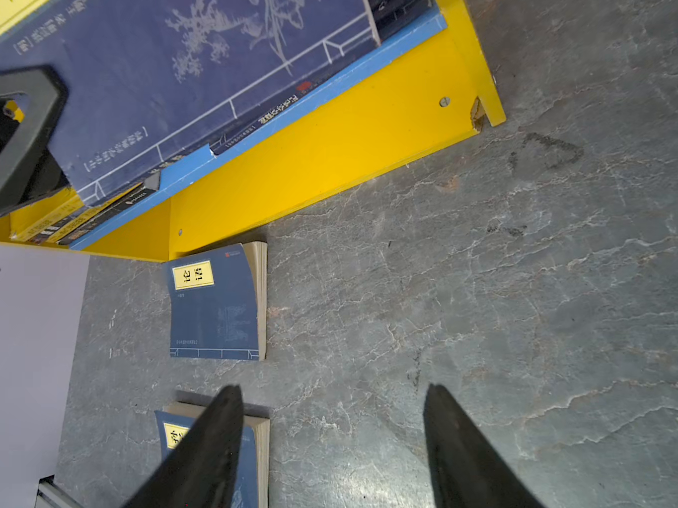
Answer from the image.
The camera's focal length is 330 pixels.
The side-to-side move that centers the gripper on the navy book near column 219, row 279 is 15 cm to the left.
The estimated depth of the navy book near column 219, row 279 from the camera is 43 cm.
